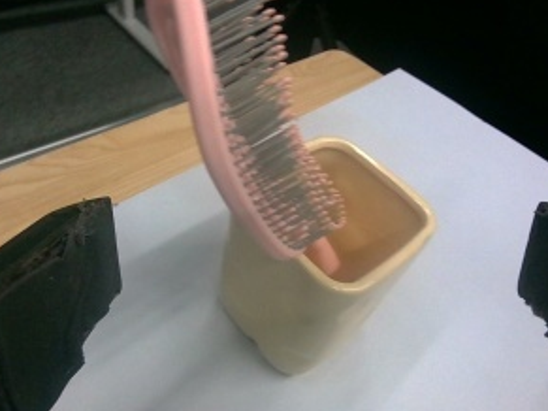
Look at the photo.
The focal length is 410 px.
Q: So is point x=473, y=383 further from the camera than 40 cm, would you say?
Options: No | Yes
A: No
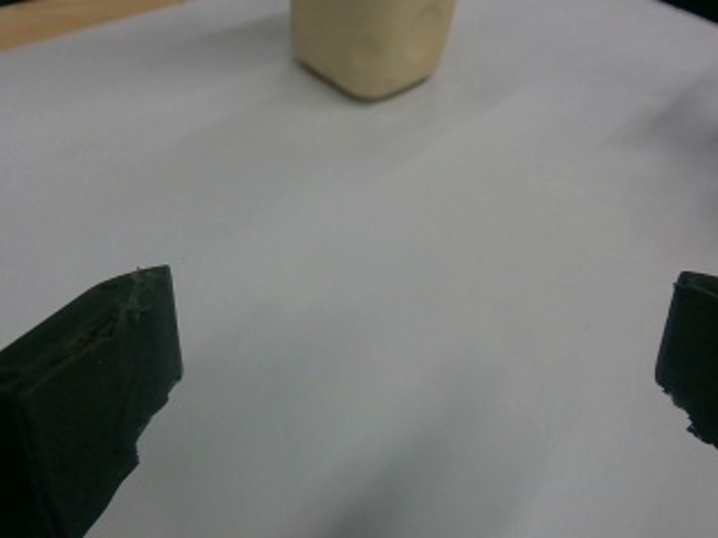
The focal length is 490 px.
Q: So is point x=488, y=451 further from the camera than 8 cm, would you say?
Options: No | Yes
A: Yes
